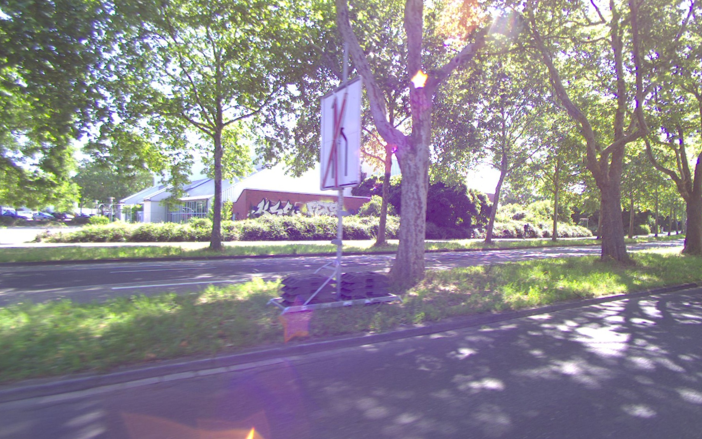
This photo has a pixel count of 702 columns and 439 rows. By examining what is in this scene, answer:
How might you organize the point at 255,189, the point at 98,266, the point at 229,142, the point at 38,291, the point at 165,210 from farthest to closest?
the point at 165,210
the point at 255,189
the point at 229,142
the point at 98,266
the point at 38,291

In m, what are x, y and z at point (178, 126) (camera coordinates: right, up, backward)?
(-9.45, 4.91, -21.15)

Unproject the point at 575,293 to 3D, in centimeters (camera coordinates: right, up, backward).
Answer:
(449, -143, -762)

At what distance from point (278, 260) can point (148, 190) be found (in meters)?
40.7

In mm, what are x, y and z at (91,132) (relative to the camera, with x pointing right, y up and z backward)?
(-12037, 3898, -17932)

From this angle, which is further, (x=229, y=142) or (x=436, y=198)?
(x=436, y=198)

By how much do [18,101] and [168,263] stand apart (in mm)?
15285

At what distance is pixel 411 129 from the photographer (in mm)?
8429

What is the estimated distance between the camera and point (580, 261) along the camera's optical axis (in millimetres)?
12703

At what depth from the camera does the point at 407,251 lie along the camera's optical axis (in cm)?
817

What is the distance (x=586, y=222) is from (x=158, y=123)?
64957 millimetres

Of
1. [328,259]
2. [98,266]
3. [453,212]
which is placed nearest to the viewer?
[98,266]

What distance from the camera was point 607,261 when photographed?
1274 cm

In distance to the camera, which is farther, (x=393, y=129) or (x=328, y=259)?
(x=328, y=259)

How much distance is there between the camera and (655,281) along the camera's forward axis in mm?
9549

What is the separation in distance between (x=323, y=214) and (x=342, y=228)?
2056 mm

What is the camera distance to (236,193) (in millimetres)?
36949

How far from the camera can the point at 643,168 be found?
39.9m

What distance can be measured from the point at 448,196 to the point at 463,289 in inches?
1296

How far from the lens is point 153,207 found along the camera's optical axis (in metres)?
44.6

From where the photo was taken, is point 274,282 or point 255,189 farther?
point 255,189

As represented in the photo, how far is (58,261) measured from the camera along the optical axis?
12.0m

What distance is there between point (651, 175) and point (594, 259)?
35.3 meters
